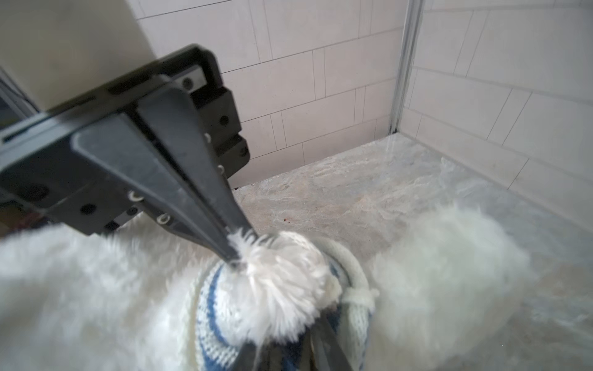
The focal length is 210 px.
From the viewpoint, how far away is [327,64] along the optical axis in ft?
2.10

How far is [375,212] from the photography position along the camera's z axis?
0.53 meters

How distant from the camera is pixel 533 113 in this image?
457 millimetres

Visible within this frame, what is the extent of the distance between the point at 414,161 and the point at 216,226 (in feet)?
2.36

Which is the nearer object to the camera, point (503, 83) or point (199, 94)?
point (199, 94)

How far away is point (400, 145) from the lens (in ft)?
2.37

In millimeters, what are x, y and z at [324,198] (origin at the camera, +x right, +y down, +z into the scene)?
(111, -3, 596)

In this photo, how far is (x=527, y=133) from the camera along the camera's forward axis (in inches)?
18.68

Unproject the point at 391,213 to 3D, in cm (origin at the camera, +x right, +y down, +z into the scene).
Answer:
(26.3, 3.3, 51.9)

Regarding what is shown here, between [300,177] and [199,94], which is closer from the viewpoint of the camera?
[199,94]

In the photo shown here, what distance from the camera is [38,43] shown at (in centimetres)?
7.3

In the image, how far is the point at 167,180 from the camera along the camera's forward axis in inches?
3.05

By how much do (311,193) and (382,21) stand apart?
20.64 inches

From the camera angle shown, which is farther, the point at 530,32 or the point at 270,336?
the point at 530,32

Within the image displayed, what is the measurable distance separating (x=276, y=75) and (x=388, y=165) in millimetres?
430

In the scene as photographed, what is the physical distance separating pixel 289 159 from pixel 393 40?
0.48 metres

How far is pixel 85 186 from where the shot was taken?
0.10 meters
